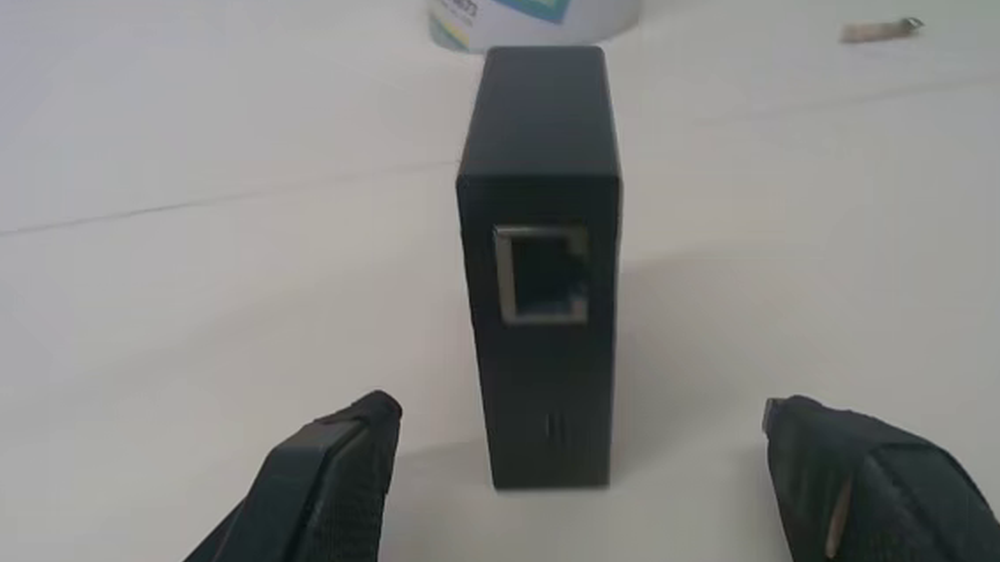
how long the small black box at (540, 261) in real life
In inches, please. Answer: 3 inches.
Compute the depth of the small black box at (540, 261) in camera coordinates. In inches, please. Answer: 3 inches.
